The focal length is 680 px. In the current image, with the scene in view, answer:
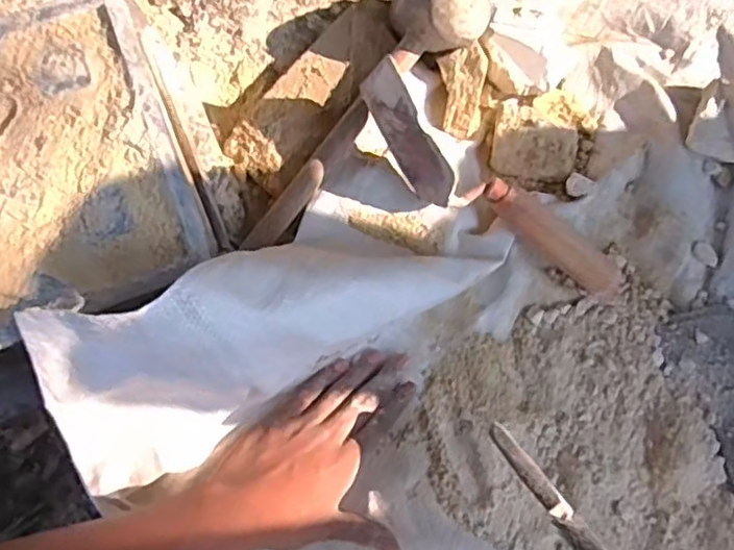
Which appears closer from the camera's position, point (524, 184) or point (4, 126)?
point (4, 126)

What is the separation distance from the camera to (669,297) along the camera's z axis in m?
0.591

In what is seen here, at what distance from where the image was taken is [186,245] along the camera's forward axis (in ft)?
1.518

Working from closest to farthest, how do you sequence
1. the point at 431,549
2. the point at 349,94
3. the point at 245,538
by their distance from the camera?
the point at 245,538, the point at 431,549, the point at 349,94

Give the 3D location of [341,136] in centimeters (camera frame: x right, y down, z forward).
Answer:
(-2.1, -11.6, 57.2)

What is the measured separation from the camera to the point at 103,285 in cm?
46.0

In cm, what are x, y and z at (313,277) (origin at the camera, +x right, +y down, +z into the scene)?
(-3.7, 0.2, 46.4)

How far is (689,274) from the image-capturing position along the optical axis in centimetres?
58.8

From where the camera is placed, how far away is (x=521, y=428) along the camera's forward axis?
562 mm

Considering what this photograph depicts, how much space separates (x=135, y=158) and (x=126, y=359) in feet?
0.464

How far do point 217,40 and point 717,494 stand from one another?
58.3cm

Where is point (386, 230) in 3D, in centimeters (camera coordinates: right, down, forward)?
(1.6, -3.7, 57.4)

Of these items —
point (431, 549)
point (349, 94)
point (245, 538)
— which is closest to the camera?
point (245, 538)

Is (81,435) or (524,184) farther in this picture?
(524,184)

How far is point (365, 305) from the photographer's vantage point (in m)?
0.487

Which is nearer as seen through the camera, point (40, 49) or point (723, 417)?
point (40, 49)

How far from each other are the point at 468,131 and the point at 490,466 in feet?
0.950

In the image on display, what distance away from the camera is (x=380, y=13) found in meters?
0.612

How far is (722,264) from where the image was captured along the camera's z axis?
22.96 inches

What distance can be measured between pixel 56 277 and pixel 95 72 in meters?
0.151

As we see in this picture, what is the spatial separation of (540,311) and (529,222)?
0.082 metres

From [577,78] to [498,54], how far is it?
0.086m

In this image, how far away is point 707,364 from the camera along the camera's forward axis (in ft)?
1.843
